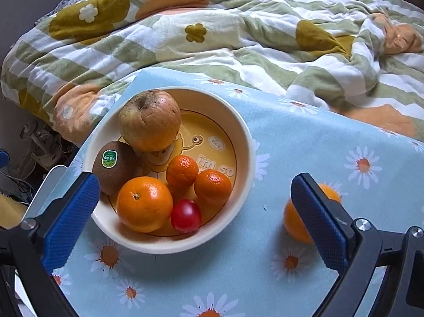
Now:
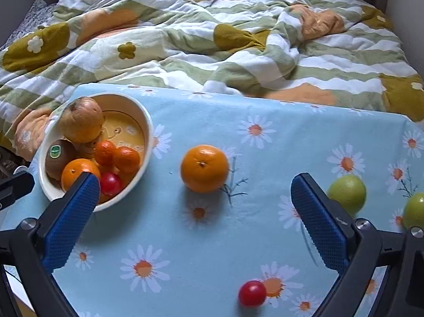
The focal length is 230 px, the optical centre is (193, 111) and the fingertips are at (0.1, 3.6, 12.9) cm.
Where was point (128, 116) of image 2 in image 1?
[213, 122]
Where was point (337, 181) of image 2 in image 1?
out of view
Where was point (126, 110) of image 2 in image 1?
[211, 114]
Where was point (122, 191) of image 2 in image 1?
[204, 230]
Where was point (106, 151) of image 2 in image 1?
[186, 173]
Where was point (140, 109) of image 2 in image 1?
[235, 119]
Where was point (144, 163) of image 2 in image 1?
[240, 197]
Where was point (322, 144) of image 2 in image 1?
[419, 191]
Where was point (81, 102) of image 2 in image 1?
[154, 99]
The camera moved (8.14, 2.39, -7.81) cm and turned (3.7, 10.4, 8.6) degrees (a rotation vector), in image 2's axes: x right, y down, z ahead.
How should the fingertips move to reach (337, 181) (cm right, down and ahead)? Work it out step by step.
In image 1: out of view, so can't triangulate
Estimated depth ≈ 22.4 cm
Right of the camera ≈ 17.1 cm
Down from the camera ≈ 8.4 cm
From the fingertips = (right, down, depth) - fingertips = (17.1, 8.4, 22.4) - (0.1, 3.6, 12.9) = (17.0, 4.8, 9.5) cm
Is that point where the fingertips would close? no
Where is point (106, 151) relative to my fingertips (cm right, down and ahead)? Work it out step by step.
In image 1: (186, 173)
Lens distortion: too large to triangulate
Estimated depth ≈ 29.0 cm
Right of the camera ≈ -11.7 cm
Down from the camera ≈ 5.4 cm
From the fingertips = (right, down, depth) - fingertips = (-11.7, 5.4, 29.0) - (0.1, 3.6, 12.9) = (-11.8, 1.8, 16.1) cm
Is that point where the fingertips would close? no
